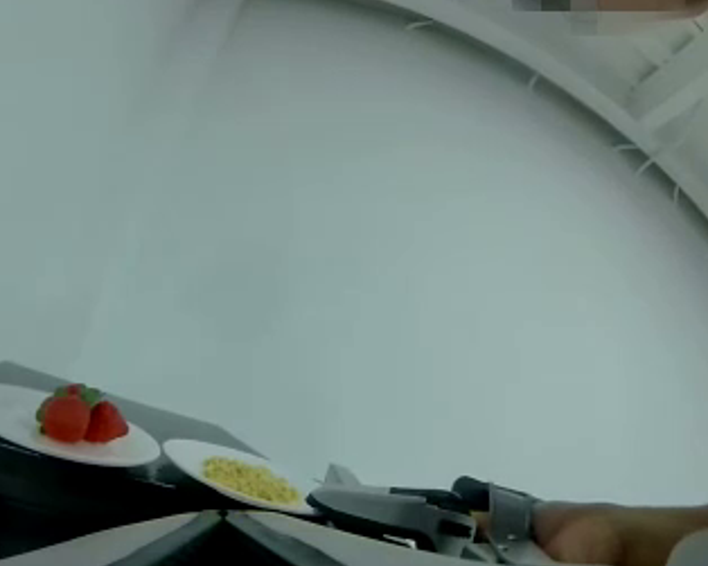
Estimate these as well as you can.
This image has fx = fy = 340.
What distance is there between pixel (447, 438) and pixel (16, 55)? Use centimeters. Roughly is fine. It comes to 140 centimeters.
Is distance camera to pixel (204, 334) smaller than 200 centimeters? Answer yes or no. Yes.
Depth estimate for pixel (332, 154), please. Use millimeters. I'd say 1109 millimeters.
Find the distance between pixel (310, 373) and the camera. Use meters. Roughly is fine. Its depth is about 0.90 meters.
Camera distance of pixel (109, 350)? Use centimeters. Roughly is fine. 72 centimeters or so.
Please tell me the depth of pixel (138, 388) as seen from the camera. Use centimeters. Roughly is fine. Maybe 73 centimeters.
